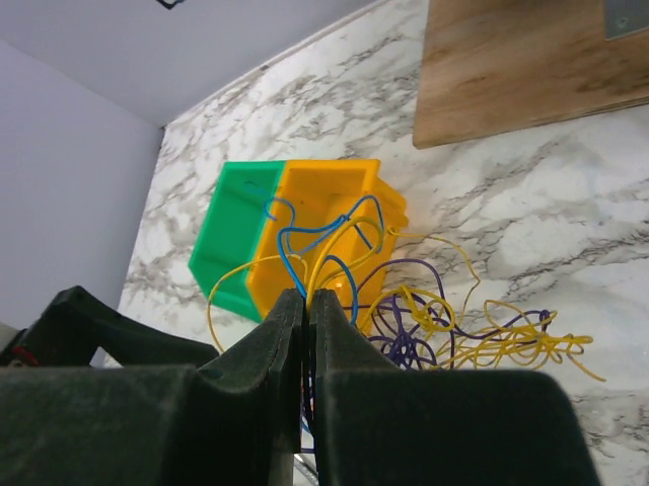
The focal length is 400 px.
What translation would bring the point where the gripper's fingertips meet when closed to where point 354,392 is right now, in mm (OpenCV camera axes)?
(8, -8, -117)

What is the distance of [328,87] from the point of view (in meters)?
0.559

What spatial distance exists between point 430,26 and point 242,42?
1.133 ft

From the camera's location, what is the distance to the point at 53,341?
276 millimetres

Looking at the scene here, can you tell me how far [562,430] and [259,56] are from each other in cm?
75.5

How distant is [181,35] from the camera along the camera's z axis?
66.3 cm

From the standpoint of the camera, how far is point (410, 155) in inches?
16.98

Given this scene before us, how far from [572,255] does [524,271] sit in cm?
3.6

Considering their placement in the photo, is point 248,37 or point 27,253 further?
point 27,253

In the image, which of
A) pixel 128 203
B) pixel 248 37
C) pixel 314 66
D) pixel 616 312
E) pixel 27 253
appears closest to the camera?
pixel 616 312

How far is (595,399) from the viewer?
26.8 cm

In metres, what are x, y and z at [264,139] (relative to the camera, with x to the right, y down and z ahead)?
(-0.098, -0.164, 0.617)

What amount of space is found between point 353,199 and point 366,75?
7.18 inches

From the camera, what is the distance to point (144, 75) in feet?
2.514

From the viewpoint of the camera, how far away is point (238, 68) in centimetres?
72.4

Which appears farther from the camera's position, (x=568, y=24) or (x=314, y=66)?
(x=314, y=66)

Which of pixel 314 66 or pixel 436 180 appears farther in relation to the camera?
pixel 314 66

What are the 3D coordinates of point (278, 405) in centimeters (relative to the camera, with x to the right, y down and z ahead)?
(-0.7, 2.5, 6.1)

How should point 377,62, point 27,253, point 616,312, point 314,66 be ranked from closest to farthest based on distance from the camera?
point 616,312
point 377,62
point 314,66
point 27,253

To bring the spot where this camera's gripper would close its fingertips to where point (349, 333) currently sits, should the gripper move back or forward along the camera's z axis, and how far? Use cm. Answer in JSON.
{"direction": "back", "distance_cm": 5.2}

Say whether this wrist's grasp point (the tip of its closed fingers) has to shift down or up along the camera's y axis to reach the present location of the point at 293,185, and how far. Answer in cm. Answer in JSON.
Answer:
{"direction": "up", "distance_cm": 8.3}

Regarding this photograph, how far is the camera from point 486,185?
0.366 meters

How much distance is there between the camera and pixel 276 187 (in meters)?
0.428

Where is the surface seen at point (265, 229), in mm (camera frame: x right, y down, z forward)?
(-65, -17, 415)

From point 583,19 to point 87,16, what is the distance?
71.1 centimetres

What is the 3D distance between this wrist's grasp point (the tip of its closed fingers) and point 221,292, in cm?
37.1

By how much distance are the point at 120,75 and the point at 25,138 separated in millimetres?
207
